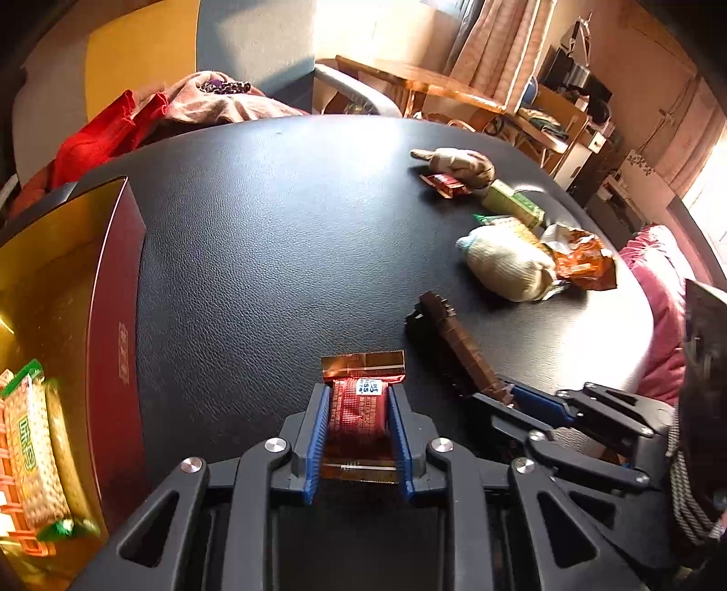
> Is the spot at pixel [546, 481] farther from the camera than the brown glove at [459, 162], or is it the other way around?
the brown glove at [459, 162]
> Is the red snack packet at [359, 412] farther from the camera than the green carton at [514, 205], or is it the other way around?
the green carton
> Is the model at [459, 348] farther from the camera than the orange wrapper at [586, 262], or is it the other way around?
the orange wrapper
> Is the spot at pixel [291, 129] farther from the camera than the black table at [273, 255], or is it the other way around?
the spot at pixel [291, 129]
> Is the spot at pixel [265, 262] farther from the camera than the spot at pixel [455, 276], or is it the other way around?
the spot at pixel [455, 276]
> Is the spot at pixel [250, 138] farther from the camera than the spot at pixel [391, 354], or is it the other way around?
the spot at pixel [250, 138]
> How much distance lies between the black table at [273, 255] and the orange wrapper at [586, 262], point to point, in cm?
30.5 cm
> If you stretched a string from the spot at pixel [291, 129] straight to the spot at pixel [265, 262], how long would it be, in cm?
25.0 cm
